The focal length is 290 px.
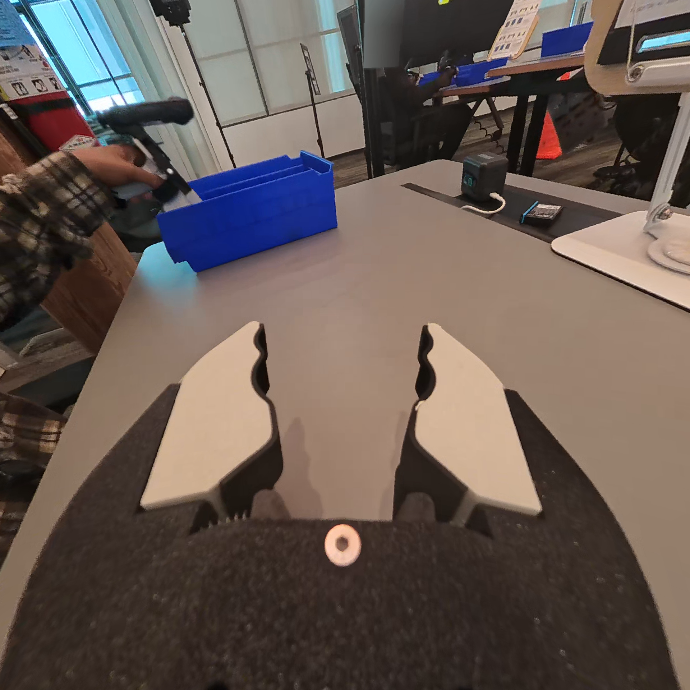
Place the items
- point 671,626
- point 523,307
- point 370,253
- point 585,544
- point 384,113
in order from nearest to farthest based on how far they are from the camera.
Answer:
point 585,544 → point 671,626 → point 523,307 → point 370,253 → point 384,113

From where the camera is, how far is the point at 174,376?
30.8cm

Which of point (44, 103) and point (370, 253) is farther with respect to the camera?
point (44, 103)

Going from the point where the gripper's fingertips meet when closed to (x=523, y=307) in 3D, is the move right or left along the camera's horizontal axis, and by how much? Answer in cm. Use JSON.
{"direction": "right", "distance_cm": 17.9}

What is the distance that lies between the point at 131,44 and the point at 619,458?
17.151 feet

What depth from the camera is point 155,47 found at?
323.8cm

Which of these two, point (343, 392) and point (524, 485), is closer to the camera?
point (524, 485)

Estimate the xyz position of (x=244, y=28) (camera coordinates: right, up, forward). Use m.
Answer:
(-1.248, 3.945, 3.609)

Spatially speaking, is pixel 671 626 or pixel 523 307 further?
pixel 523 307

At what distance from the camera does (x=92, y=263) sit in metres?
0.65

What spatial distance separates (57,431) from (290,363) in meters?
0.28

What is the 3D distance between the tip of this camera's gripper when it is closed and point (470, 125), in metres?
6.21

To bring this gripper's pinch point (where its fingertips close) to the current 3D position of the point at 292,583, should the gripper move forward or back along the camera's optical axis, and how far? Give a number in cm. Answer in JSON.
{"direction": "back", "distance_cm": 9.9}

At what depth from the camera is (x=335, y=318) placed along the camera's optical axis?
13.10 inches

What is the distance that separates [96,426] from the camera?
0.898 ft

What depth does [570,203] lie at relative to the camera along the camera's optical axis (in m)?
0.44

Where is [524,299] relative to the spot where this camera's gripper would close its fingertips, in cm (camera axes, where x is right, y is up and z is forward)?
(18.6, 3.8, 15.6)

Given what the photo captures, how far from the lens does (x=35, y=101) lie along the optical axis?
0.52m

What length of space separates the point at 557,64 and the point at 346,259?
5.953ft

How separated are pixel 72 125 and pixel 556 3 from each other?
735.2cm

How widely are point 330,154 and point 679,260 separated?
5.37 metres

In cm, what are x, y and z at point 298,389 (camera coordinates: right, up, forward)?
(-4.3, -4.1, 26.4)

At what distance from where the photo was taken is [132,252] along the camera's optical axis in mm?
2127

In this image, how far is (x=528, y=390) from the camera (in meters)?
0.22

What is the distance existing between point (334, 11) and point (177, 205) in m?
5.32

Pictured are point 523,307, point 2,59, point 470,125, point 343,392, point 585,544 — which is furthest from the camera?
point 470,125

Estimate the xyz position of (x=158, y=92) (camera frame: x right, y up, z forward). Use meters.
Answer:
(-2.247, 3.049, 3.491)
